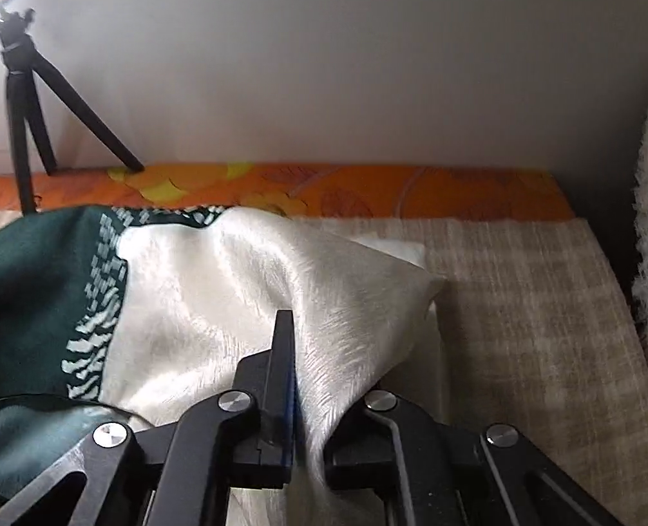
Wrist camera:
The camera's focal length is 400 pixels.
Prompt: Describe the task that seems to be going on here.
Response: The gripper seems to be handling or folding a piece of fabric.

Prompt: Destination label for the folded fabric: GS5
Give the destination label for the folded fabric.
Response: The folded fabric should go to GS5.

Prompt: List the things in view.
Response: A black tripod, a shiny white and dark green cloth, a beige checked cloth, an orange patterned cloth, a pale wall and a black gripper are in view.

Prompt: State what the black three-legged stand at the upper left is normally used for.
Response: It is normally used to hold a camera or phone steady.

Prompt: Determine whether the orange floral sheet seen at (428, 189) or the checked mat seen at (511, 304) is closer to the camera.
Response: The checked mat

